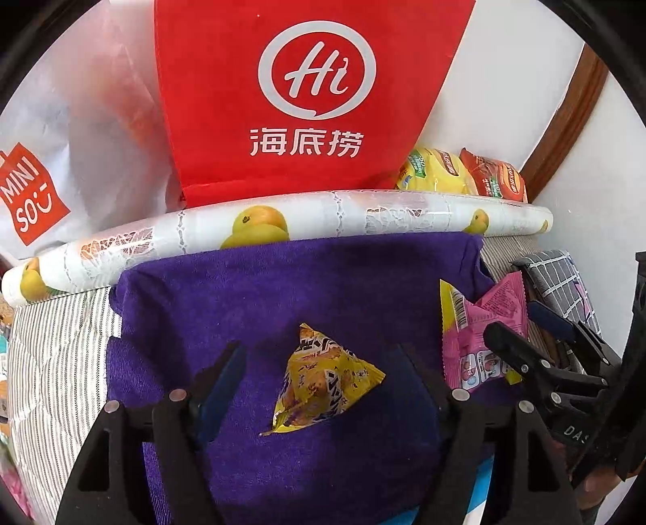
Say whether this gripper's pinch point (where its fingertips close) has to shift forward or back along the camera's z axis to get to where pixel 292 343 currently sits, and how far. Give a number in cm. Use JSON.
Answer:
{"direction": "forward", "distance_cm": 5.1}

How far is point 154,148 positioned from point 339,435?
0.282m

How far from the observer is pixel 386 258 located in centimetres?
22.0

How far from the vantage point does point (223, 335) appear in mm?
175

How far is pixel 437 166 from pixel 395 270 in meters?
0.180

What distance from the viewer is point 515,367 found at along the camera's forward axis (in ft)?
0.341

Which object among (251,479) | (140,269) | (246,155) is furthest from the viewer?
(246,155)

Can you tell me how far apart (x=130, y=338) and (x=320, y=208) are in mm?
169

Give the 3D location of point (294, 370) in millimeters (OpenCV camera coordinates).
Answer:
(-15, 55, 144)

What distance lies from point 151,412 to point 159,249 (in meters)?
0.131

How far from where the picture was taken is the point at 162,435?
0.050m

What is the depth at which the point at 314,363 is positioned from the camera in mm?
142

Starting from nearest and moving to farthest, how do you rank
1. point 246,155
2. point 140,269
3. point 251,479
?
point 251,479
point 140,269
point 246,155

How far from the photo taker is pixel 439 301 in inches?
8.65

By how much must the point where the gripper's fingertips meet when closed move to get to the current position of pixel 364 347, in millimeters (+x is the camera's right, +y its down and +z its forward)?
(36, 18, 57)

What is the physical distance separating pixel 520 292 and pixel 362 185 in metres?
0.193

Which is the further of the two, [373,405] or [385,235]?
[385,235]

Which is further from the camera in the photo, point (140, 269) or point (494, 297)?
point (494, 297)

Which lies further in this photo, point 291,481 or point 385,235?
point 385,235

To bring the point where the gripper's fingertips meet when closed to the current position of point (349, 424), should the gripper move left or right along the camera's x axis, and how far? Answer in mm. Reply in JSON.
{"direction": "right", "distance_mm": 23}

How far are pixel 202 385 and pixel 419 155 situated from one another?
13.14 inches

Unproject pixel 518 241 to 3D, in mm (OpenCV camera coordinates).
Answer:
(352, -68, 329)

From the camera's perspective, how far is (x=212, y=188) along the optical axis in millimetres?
201

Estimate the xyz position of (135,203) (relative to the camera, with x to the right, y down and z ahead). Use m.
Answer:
(-0.167, -0.070, 0.173)

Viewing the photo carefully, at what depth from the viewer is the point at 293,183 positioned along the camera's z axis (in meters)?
0.219

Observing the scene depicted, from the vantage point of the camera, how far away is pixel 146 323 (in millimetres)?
143

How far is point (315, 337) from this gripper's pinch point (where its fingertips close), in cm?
3.4
